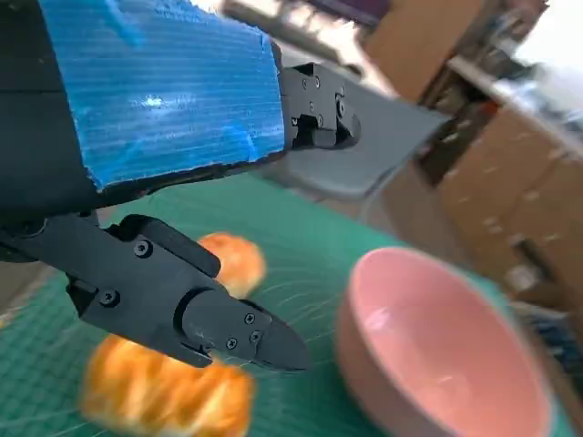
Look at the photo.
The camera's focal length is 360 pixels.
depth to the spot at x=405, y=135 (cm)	101
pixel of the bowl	x=437, y=346
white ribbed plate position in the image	not found
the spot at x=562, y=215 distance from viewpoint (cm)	194
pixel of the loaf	x=165, y=396
